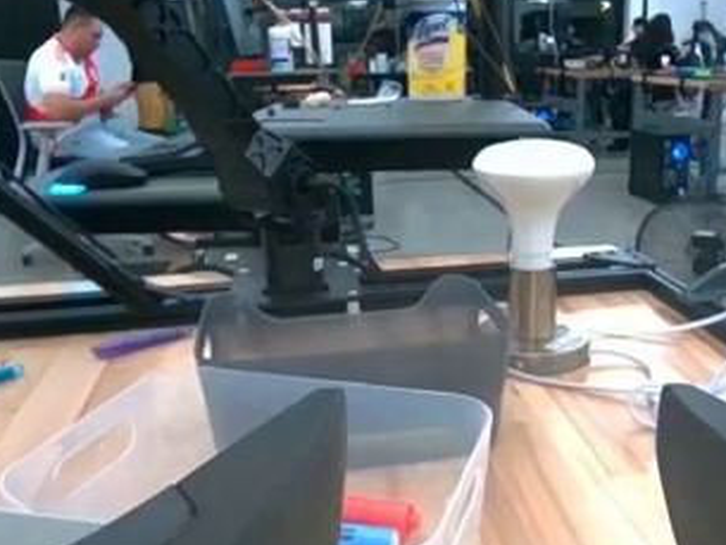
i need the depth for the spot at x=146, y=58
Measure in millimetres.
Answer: 614 mm
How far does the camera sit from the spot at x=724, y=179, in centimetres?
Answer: 487.2 cm
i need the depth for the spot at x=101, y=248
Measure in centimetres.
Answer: 73.8 cm
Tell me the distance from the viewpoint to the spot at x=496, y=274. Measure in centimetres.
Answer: 81.4 cm
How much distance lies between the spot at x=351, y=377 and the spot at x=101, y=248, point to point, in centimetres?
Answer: 35.3 cm
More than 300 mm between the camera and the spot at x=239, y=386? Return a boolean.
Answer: true
